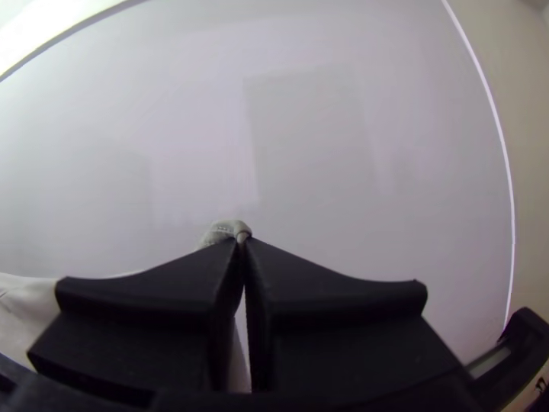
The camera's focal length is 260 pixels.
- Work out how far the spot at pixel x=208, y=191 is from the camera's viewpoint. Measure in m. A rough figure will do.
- Roughly 0.49 metres.
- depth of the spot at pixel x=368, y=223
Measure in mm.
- Around 497 millimetres.
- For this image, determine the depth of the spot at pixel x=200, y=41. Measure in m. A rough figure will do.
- It's 0.49 metres away.
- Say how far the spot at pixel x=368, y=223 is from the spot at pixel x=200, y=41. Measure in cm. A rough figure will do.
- They're about 54 centimetres apart.
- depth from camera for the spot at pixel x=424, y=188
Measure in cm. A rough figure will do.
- About 50 centimetres from the camera.
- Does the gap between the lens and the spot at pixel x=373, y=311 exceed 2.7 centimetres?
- Yes
